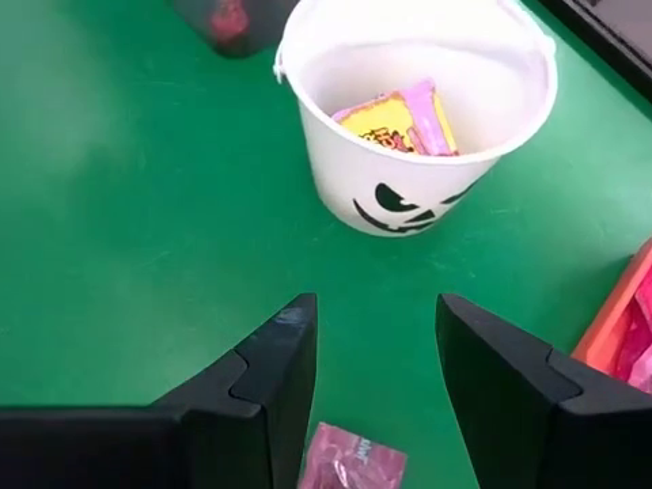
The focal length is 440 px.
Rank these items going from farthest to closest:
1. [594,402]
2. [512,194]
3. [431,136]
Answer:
[512,194], [431,136], [594,402]

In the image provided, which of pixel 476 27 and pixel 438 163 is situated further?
pixel 476 27

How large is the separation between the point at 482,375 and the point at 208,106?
1.080 ft

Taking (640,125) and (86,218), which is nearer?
(86,218)

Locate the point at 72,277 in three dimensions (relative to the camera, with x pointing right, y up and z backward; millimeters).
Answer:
(-163, -21, -291)

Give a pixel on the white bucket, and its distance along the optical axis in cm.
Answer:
(416, 101), 29.9 cm

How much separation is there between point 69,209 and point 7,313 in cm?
7.6

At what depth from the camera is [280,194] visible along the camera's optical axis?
0.325 meters

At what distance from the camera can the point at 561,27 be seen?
0.418 metres

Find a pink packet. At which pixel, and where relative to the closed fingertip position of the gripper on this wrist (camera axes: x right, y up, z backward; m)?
(351, 461), offset (-0.001, -0.105, -0.141)

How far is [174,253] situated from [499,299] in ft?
0.732

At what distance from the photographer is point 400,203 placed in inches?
10.01

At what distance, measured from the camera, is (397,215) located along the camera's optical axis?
272 mm

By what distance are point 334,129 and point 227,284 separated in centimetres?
13.7

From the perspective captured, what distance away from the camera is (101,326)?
0.280 metres

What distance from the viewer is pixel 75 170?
32.4 centimetres

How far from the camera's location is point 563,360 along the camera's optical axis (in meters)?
0.070

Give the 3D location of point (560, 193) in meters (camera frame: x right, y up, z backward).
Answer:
(0.184, 0.040, -0.336)

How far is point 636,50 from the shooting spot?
1.273 ft
